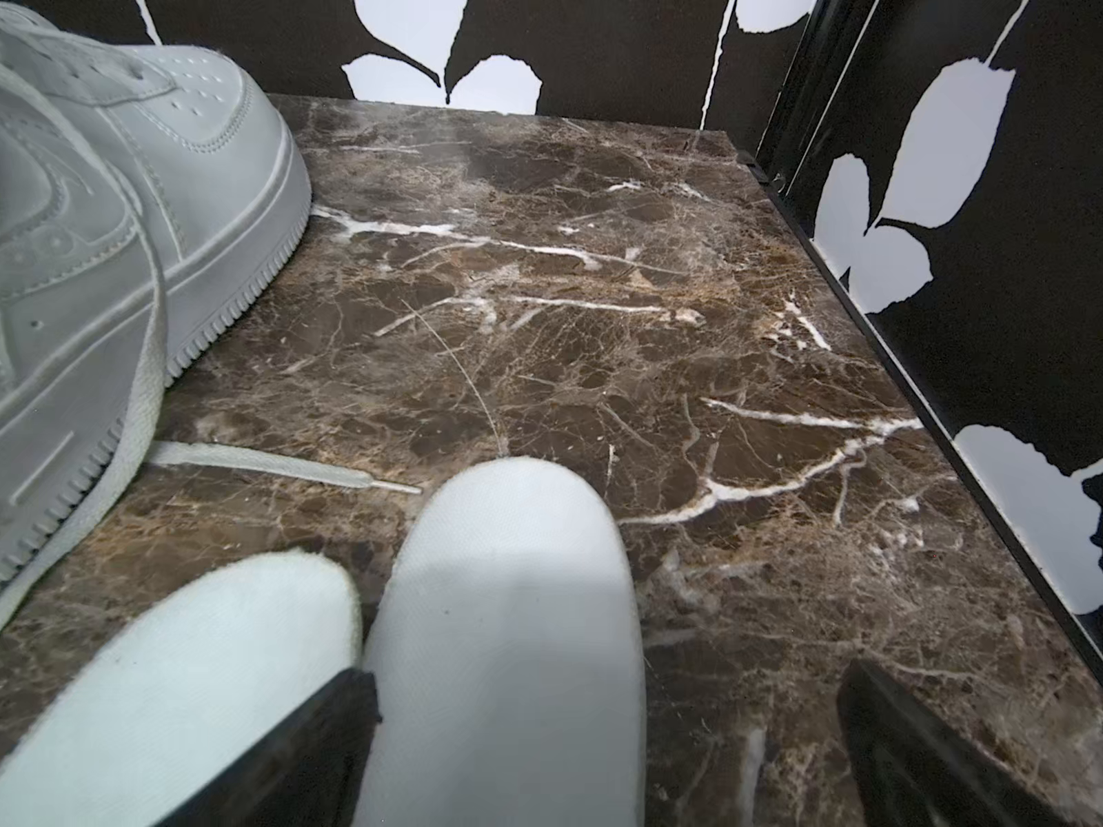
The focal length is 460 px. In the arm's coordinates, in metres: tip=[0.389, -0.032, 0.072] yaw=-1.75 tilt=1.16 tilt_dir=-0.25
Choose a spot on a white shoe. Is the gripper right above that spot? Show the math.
White shoe: at (87, 215)
Spot straight below the gripper: (582, 719)
Offset right in the picture ≈ -0.163 m
Offset up in the picture ≈ 0.116 m
Picture right, in the arm's axes = (cos(yaw), sin(yaw)) = (cos(-1.75), sin(-1.75)) = (-0.178, -0.984)
Picture up, in the arm's axes = (-sin(yaw), cos(yaw)) = (0.984, -0.178)
Move = offset right · picture right + offset up · picture up = -0.163 · (-0.178, -0.984) + 0.116 · (0.984, -0.178) = (0.143, 0.140) m
Target = tip + move = (0.389, -0.032) + (0.143, 0.140) = (0.532, 0.108) m
Distance to move = √(0.143² + 0.140²) = 0.200 m
Lined up (within 0.02 m)? 0.200 ≥ 0.02, so no
